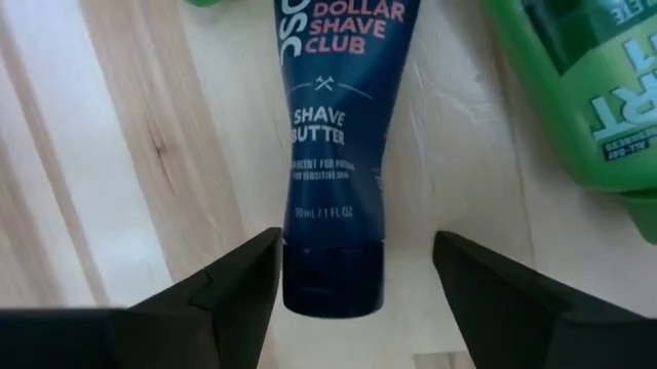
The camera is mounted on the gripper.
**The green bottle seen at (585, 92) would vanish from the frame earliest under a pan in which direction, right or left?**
Left

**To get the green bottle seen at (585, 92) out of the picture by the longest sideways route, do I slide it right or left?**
Left

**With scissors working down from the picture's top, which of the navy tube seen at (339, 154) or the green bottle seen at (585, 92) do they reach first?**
The green bottle

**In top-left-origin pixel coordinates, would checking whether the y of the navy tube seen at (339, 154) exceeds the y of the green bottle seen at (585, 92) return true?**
Yes

